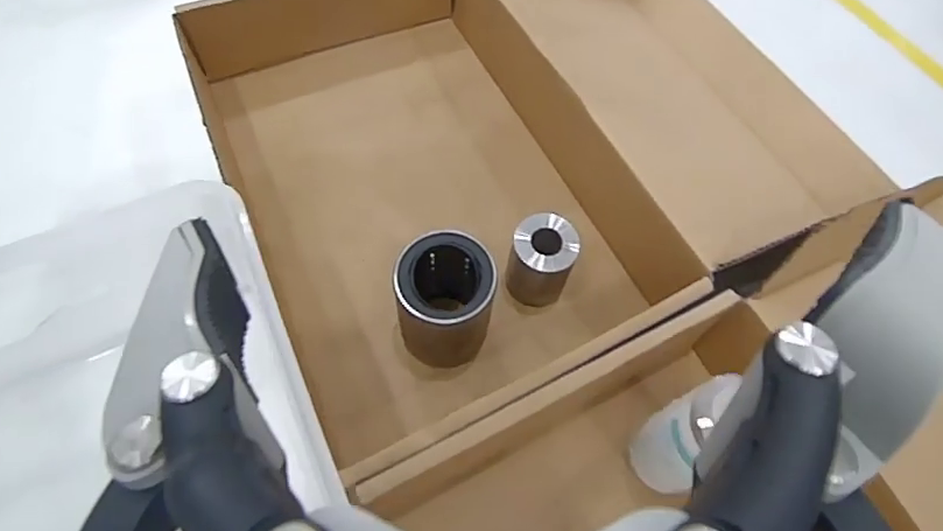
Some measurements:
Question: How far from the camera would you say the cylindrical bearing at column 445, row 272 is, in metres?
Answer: approximately 0.299 metres

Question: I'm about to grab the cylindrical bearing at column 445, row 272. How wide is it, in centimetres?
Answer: approximately 4.7 centimetres

